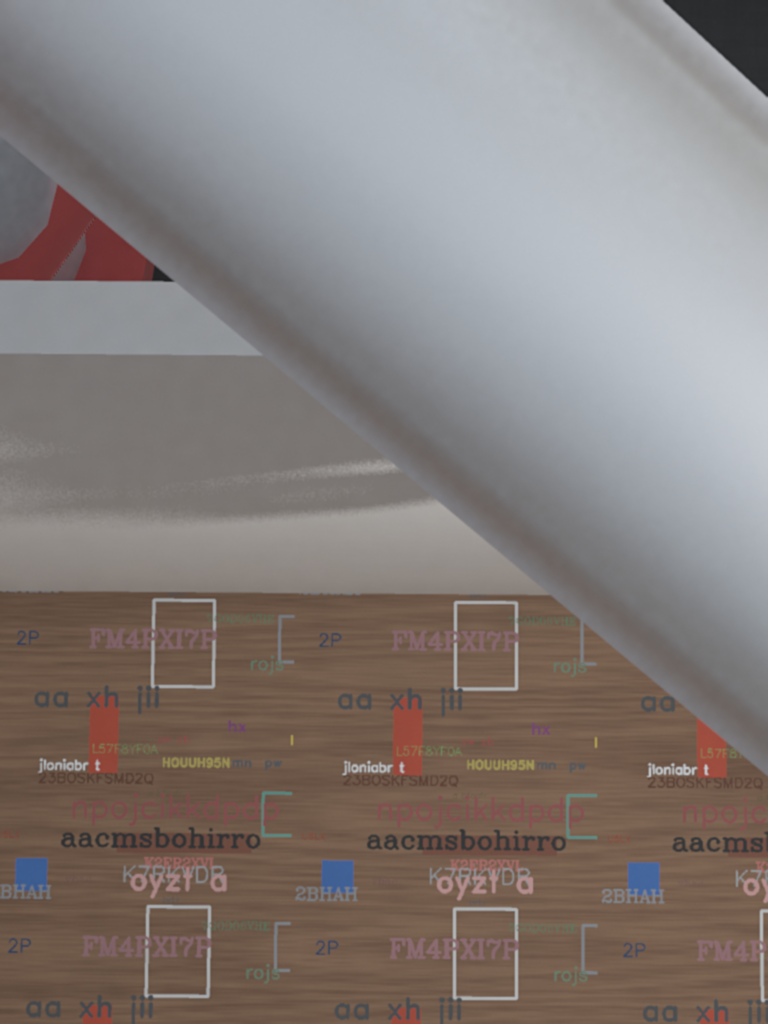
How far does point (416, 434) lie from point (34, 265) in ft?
1.76

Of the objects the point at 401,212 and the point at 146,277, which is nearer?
the point at 401,212

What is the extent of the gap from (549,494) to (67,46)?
90mm

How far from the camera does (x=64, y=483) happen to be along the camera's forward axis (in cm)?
80.9

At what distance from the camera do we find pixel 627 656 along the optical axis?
0.30 metres

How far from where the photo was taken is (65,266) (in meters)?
0.86

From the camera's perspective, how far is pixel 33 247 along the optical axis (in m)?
0.78

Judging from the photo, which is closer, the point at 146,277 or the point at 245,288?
the point at 245,288

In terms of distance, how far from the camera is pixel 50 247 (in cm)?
78.7

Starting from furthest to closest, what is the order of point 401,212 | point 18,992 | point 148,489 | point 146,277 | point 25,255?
point 18,992, point 146,277, point 148,489, point 25,255, point 401,212

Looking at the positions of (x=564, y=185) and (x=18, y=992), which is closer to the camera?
(x=564, y=185)

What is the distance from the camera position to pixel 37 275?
0.79 m

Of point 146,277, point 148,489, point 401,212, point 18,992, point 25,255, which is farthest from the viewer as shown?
point 18,992

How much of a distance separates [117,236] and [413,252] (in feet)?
2.12

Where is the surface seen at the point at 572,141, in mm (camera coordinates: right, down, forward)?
(25, -49, 255)

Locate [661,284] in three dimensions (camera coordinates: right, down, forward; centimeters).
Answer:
(3.7, -3.1, 25.9)

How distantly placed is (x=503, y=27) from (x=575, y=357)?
4.5cm

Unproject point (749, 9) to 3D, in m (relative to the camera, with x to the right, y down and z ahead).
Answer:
(0.177, -0.244, 0.932)

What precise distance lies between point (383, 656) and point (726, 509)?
4.112 ft

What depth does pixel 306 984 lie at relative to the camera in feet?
4.88

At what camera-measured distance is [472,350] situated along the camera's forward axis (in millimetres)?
261

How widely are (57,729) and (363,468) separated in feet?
2.68

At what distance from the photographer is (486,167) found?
253 mm
